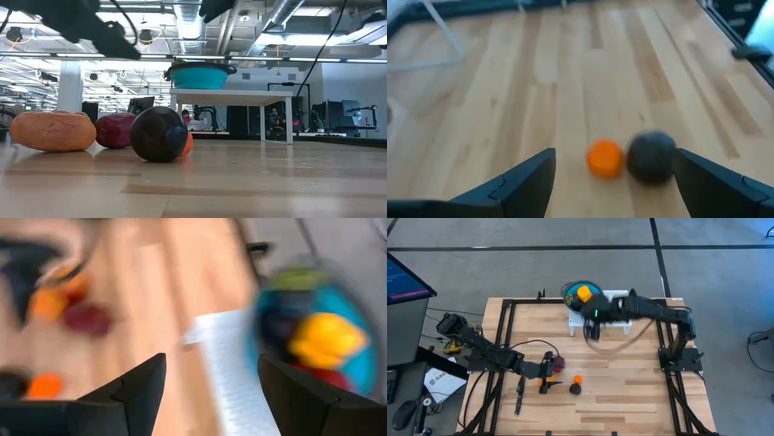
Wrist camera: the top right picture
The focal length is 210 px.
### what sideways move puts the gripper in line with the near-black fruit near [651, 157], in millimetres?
40mm right

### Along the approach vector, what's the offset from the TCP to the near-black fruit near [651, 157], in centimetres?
8.5cm

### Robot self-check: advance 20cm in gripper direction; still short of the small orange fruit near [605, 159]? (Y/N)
N

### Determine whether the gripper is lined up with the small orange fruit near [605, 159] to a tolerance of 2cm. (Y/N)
N

